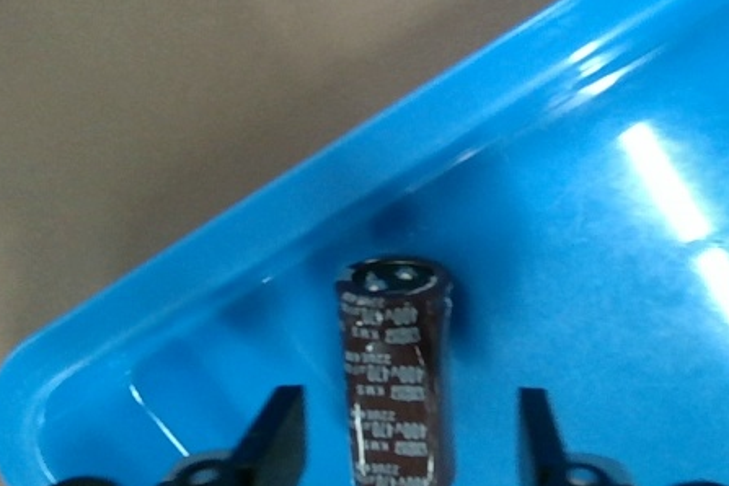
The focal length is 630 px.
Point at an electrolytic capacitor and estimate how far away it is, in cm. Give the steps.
Position in the image: (395, 359)
Edges: (345, 383), (445, 382)
Size in the image = √((445 − 345)² + (383 − 382)²) = 100 px
Physical size ≈ 2.5 cm
Distance = focal length × physical size / size in the image = 630 × 2.5 / 100 = 15.8 cm
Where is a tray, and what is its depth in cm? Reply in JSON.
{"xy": [460, 116], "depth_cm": 13.1}
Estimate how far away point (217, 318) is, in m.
0.179
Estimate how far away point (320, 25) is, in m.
0.160
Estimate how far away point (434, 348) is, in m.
0.156
